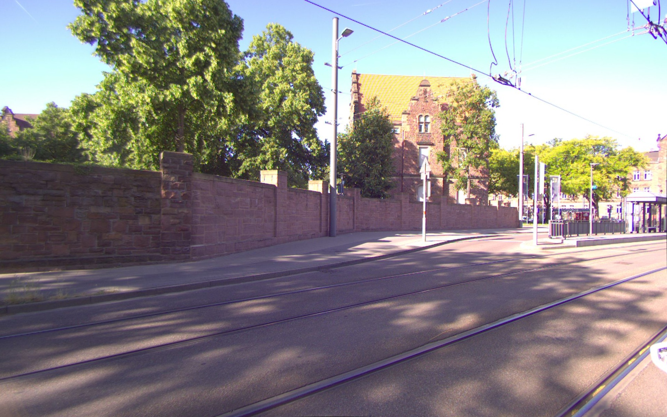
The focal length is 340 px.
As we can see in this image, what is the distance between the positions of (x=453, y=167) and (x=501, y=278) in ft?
111

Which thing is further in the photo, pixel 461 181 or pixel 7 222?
pixel 461 181

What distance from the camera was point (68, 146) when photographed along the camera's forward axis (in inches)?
2334

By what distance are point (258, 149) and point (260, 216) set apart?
22086mm

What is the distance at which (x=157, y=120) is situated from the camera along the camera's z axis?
679 inches

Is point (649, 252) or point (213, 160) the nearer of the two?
point (649, 252)

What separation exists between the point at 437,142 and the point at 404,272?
38.0m

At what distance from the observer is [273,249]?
11122 millimetres

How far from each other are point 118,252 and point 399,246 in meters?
9.32

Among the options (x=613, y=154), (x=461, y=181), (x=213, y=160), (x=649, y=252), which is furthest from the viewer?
(x=613, y=154)

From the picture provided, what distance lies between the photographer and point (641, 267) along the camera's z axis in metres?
9.92

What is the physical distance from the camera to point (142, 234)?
8.55 metres

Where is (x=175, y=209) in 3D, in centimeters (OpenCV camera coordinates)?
(-417, -5, 890)

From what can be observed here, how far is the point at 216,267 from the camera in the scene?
8.03 metres

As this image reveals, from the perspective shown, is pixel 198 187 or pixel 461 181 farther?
pixel 461 181

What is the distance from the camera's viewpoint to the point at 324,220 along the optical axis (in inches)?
671

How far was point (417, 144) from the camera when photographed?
43.5 metres

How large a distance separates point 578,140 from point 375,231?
143 ft

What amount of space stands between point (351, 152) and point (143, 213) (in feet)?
62.1

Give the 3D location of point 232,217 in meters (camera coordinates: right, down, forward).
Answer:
(-3.26, 0.19, 10.73)

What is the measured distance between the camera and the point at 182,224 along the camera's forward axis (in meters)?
8.97

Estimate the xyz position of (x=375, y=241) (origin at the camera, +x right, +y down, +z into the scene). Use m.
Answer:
(1.68, 1.26, 14.79)

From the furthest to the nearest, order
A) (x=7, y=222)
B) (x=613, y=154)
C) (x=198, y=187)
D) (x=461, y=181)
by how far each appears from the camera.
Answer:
(x=613, y=154)
(x=461, y=181)
(x=198, y=187)
(x=7, y=222)
